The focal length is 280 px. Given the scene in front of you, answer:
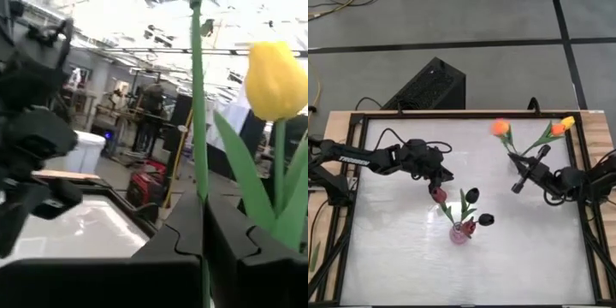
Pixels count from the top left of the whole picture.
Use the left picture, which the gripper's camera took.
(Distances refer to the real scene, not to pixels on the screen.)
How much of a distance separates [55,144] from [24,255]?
0.217 metres

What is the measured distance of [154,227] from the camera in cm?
60.3

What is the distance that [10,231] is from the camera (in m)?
0.271

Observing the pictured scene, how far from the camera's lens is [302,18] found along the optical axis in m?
3.664

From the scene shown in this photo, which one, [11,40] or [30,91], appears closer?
[30,91]

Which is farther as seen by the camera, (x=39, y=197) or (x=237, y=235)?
(x=39, y=197)

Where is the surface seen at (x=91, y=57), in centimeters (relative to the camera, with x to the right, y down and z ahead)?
(-114.2, -178.4, 518.2)

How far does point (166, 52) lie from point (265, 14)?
6.023 ft

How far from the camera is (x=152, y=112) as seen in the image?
5097mm

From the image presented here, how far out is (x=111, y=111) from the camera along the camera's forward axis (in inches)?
205.91

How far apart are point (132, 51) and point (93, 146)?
2608mm

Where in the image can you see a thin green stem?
(197, 154)

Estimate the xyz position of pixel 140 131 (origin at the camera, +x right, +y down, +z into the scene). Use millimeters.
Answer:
(-230, -417, 5135)

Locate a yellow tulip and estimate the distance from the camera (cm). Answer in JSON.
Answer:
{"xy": [275, 79], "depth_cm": 15.6}

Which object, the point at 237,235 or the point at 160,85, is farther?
the point at 160,85

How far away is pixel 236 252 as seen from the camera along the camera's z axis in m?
0.060

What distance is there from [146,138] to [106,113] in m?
0.907

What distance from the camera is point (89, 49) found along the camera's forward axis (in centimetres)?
516.7

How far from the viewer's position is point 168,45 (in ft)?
16.608
